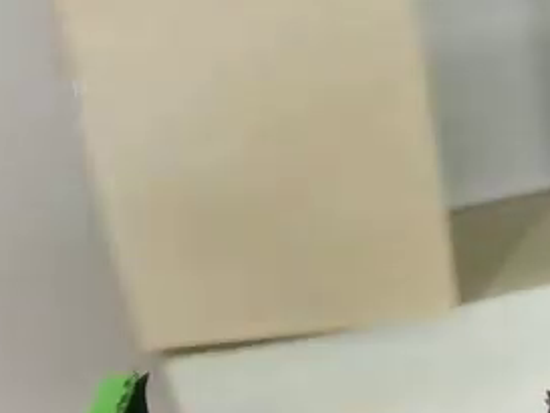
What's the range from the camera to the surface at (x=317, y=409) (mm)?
283 millimetres
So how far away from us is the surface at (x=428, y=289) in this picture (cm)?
25.7 centimetres
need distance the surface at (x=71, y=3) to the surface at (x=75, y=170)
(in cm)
14.2 centimetres
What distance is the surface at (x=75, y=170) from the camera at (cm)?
37.1 centimetres
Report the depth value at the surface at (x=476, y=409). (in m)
0.282 metres
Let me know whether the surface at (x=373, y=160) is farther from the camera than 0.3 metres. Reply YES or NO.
NO
